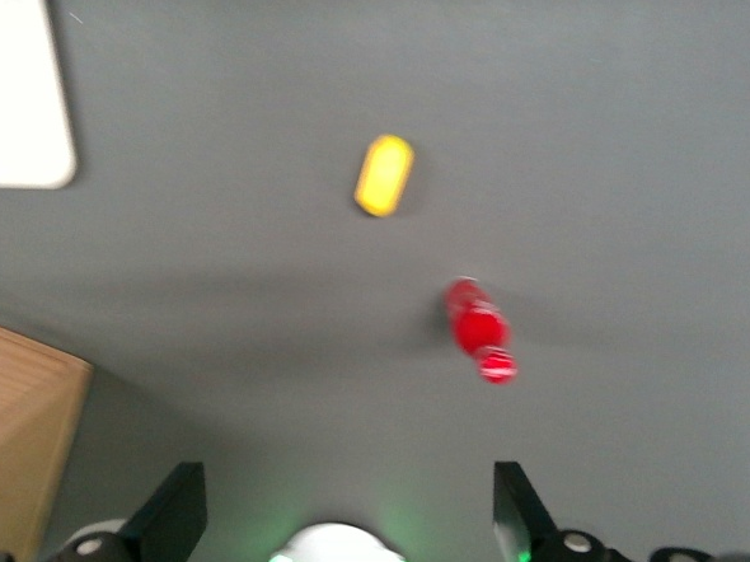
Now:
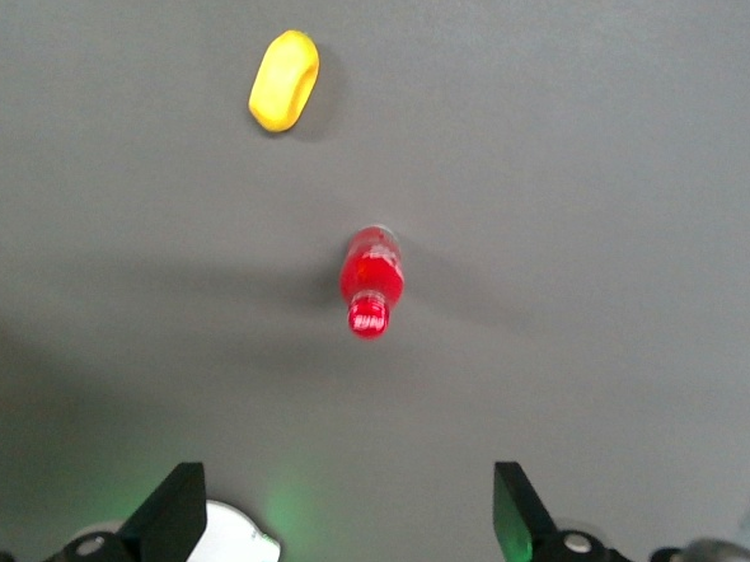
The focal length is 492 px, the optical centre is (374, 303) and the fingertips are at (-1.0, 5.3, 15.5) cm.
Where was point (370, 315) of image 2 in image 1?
[501, 367]
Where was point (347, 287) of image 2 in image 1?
[466, 340]
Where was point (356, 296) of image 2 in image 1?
[480, 350]
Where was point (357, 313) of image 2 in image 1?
[487, 365]
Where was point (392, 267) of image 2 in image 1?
[497, 319]
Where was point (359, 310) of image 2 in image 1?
[488, 363]
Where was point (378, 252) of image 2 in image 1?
[483, 308]
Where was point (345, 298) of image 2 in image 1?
[465, 349]
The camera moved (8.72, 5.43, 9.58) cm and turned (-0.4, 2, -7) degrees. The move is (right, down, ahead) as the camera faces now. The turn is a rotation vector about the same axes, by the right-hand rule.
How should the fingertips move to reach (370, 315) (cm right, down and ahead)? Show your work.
Match in image 1: (501, 367)
Lens distortion: small
With the camera's turn undone = (501, 367) rotated by (0.4, -2, 7) degrees = (474, 377)
Shift in x = 474 − 370 = 104 px
Pixels from centre = 474 − 374 = 100 px
Depth = (focal length × move right − pixels from centre × move ahead) / shift = (492 × 8.72 − 100 × 9.58) / 104 = (4290.24 − 958) / 104 = 3332.24 / 104 = 32.0 cm
Right of the camera = (x − centre x) × depth / focal length = (370 − 374) × 32.0 / 492 = -0.3 cm
Down from the camera = (y − centre y) × depth / focal length = (315 − 303) × 32.0 / 492 = 0.8 cm
Offset = (right, down, depth) − fingertips = (-0.3, 0.8, 32.0) − (-1.0, 5.3, 15.5) = (0.7, -4.5, 16.5) cm
Is that point where the fingertips would close? no
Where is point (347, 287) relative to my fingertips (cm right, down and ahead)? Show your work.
Match in image 1: (466, 340)
Lens distortion: small
With the camera's turn undone = (466, 340) rotated by (0.4, -2, 7) degrees = (443, 346)
Shift in x = 443 − 347 = 96 px
Pixels from centre = 443 − 374 = 69 px
Depth = (focal length × move right − pixels from centre × move ahead) / shift = (492 × 8.72 − 69 × 9.58) / 96 = (4290.24 − 661.02) / 96 = 3629.22 / 96 = 37.8 cm
Right of the camera = (x − centre x) × depth / focal length = (347 − 374) × 37.8 / 492 = -2.1 cm
Down from the camera = (y − centre y) × depth / focal length = (287 − 303) × 37.8 / 492 = -1.2 cm
Offset = (right, down, depth) − fingertips = (-2.1, -1.2, 37.8) − (-1.0, 5.3, 15.5) = (-1.1, -6.5, 22.3) cm
Is that point where the fingertips would close? no
